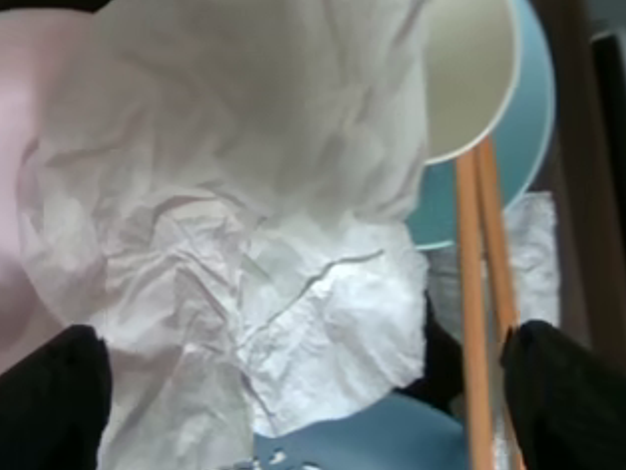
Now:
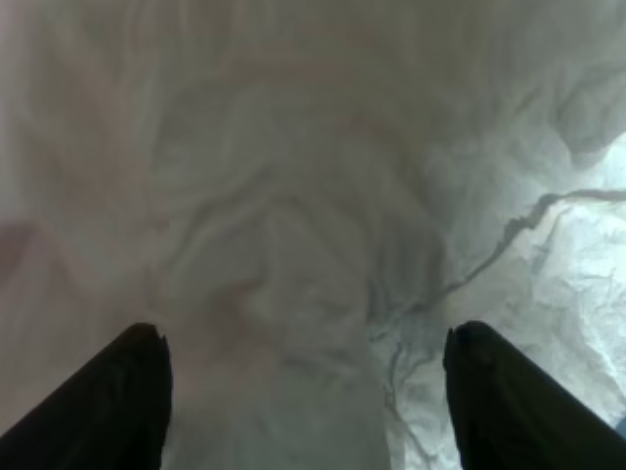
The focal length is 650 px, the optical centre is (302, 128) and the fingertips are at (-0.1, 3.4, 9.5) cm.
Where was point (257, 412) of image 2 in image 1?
[170, 384]
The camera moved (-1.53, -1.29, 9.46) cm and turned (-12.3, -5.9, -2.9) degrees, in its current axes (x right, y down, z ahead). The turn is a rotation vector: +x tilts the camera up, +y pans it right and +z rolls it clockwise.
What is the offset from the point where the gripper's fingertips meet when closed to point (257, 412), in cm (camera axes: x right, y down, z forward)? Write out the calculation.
Match in image 1: (170, 384)
Lens distortion: small
With the camera's turn undone = (170, 384) rotated by (12.3, 5.9, 2.9) degrees = (236, 226)
Shift in y = 226 - 412 = -186 px
Pixels from centre = 226 - 128 = 98 px
Depth = (focal length * move down - pixels from centre * move ahead) / shift = (650 * (-1.29) - 98 * 9.46) / (-186) = (-838.5 - 927.08) / (-186) = -1765.58 / (-186) = 9.5 cm
Right of the camera = (x - centre x) * depth / focal length = (257 - 302) * 9.5 / 650 = -0.7 cm
Down from the camera = (y - centre y) * depth / focal length = (412 - 128) * 9.5 / 650 = 4.2 cm
Offset = (right, down, depth) - fingertips = (-0.7, 4.2, 9.5) - (-0.1, 3.4, 9.5) = (-0.6, 0.8, 0.0) cm
Between the fingers? yes
